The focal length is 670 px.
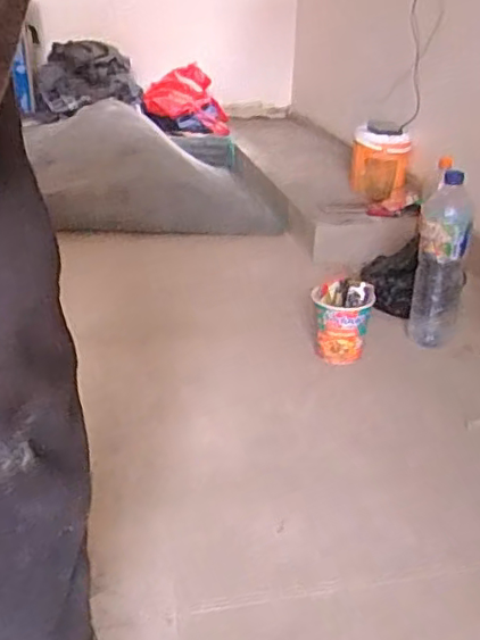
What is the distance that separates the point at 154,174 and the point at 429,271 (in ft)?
3.70

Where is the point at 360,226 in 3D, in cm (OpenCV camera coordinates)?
(28.6, -22.1, 157.4)

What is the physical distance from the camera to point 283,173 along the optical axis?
1.92 m

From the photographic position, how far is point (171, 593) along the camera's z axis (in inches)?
27.27

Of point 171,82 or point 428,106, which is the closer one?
point 428,106

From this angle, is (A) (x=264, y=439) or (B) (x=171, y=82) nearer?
(A) (x=264, y=439)

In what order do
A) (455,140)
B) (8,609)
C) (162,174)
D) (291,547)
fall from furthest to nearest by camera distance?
(162,174) > (455,140) > (291,547) > (8,609)

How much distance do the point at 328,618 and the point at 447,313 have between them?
2.264 ft

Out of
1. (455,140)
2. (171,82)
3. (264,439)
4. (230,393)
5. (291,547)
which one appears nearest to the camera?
(291,547)

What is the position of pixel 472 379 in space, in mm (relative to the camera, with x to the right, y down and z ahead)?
(383, 97, 1081)

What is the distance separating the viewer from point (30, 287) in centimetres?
28.6

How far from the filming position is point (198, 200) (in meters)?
1.97

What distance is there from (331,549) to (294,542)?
4.3 cm

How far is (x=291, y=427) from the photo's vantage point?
964 millimetres

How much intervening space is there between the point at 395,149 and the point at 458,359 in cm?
76.9

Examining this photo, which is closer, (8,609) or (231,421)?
(8,609)

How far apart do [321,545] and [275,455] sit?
0.18 meters

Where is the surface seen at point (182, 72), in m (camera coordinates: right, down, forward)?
(-0.212, -0.925, 2.500)

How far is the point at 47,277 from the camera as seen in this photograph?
29.6 centimetres

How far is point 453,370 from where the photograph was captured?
112.9cm

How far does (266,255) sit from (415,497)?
960 mm

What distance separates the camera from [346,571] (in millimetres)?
711

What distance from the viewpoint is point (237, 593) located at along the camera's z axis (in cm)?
69.5
